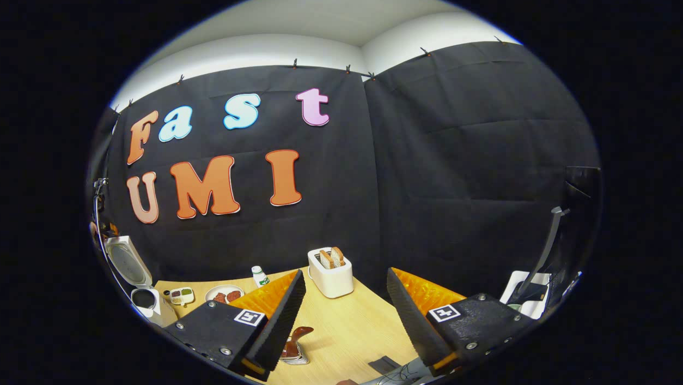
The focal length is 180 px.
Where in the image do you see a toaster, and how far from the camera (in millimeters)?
(330,272), 514 millimeters

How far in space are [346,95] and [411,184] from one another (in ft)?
2.417

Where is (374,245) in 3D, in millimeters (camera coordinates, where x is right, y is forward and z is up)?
(221, 1083, -397)

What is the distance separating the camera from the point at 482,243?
0.534 m

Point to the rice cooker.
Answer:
(134, 279)

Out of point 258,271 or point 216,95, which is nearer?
point 258,271

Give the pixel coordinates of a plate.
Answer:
(225,292)

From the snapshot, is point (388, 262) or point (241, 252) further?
point (388, 262)

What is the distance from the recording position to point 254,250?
0.777 meters

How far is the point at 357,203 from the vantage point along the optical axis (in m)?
1.011

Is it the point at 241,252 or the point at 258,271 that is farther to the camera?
the point at 241,252

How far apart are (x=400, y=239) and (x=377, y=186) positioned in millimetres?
377

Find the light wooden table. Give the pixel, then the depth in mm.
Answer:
[351,322], 401 mm

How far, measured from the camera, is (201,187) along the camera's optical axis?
2.101 feet

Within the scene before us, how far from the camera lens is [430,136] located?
2.390 feet

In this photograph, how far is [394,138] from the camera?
0.917 m

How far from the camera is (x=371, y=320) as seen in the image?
0.400m

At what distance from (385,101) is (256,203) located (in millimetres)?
1014

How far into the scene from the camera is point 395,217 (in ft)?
3.043

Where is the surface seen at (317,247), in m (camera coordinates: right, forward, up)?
(-0.137, 0.931, -0.354)

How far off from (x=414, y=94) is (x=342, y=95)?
1.458 feet
